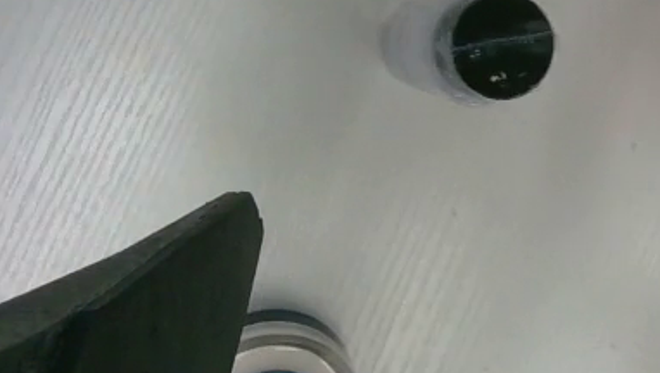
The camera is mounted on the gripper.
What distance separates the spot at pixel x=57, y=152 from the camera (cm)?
It's about 27.5 centimeters away.

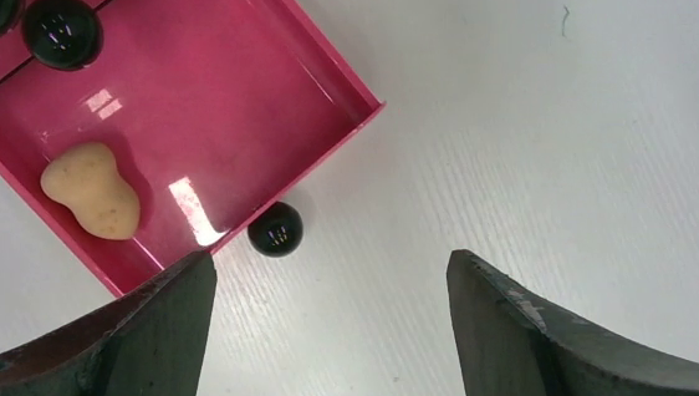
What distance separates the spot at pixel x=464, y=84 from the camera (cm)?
It's about 31.2 centimeters away.

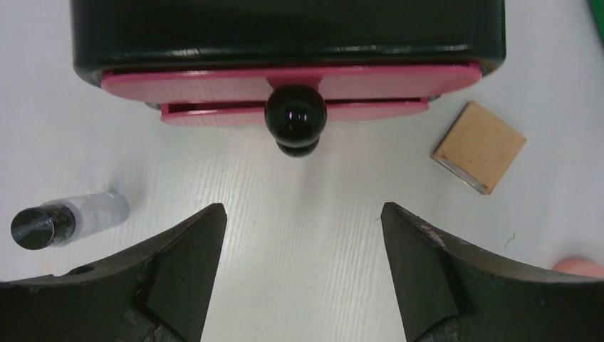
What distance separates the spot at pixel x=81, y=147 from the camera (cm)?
It's about 29.3 centimeters away.

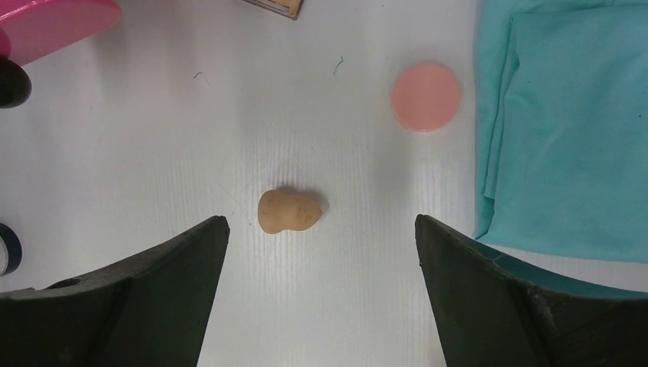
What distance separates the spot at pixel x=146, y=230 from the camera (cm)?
It's about 34.4 centimeters away.

